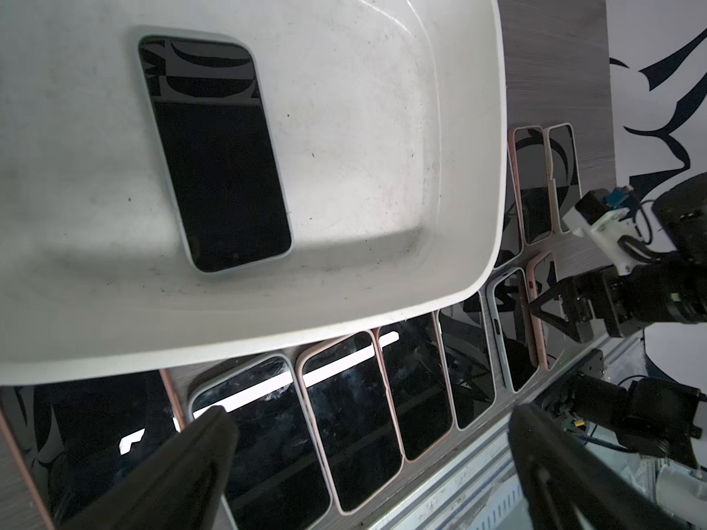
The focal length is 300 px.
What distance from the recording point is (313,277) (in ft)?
0.83

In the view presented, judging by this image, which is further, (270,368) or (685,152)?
(685,152)

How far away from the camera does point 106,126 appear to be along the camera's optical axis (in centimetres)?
18.4

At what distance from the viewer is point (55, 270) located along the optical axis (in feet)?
0.58

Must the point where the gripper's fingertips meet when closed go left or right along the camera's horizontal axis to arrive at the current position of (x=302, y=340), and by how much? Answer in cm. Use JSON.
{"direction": "left", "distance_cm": 3.3}

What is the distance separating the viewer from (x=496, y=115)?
0.26 metres

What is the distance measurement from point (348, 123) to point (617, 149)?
24.79 inches

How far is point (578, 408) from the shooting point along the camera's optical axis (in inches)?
17.52

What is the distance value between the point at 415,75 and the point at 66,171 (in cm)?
28.6

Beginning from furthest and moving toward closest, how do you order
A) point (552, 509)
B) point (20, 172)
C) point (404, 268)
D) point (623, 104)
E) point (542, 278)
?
point (623, 104)
point (542, 278)
point (404, 268)
point (20, 172)
point (552, 509)

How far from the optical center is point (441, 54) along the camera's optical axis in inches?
11.24

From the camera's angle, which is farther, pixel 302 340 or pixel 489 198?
pixel 489 198

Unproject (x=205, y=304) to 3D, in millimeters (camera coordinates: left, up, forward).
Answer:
(105, -26, 214)

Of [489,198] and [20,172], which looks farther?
[489,198]

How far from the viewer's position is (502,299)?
0.38 m

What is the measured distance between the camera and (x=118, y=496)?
0.214 feet

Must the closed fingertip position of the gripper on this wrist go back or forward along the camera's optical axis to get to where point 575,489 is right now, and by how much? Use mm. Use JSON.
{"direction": "back", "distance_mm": 32}

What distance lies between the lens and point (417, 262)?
29.8 cm

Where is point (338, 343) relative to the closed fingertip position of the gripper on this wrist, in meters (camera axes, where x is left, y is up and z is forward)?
(0.016, -0.018, 0.171)

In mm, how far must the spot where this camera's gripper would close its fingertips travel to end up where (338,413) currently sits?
190

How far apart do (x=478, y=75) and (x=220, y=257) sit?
27.8 cm

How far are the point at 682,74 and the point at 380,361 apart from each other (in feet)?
2.26

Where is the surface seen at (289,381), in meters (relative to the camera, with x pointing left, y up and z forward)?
(0.052, -0.089, 0.248)

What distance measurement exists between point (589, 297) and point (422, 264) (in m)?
0.18

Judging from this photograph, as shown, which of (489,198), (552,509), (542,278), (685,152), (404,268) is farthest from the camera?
(685,152)

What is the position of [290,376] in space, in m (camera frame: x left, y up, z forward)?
(0.051, -0.085, 0.248)

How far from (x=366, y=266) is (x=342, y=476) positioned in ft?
0.59
